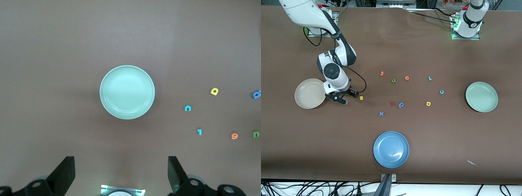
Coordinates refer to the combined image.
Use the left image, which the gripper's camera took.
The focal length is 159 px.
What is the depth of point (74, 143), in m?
0.643
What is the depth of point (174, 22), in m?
0.536
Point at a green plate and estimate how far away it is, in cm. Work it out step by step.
Position in the image: (127, 92)
Edges: (99, 92), (155, 92)
Size in pixels = 155 - 99 = 56 px
Real size ≈ 19.9 cm
Distance = focal length · real size / size in pixels = 159 · 19.9 / 56 = 56.5 cm
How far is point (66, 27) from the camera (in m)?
0.537
